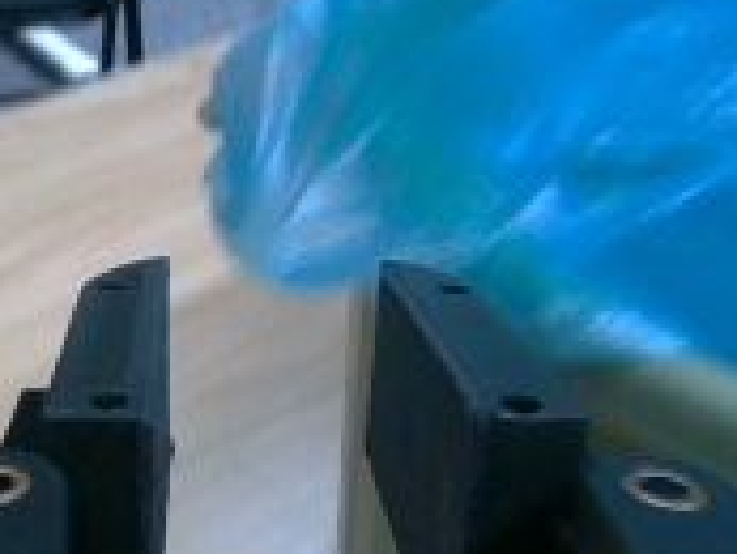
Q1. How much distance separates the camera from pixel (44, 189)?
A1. 45.9 centimetres

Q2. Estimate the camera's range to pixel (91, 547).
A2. 7.5 centimetres

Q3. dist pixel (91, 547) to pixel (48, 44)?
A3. 185.2 centimetres

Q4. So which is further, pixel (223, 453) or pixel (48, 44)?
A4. Pixel (48, 44)

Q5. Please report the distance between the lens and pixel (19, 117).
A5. 51.4 centimetres

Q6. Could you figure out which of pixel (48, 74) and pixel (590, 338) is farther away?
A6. Pixel (48, 74)

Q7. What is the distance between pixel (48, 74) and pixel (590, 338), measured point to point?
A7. 174.5 centimetres

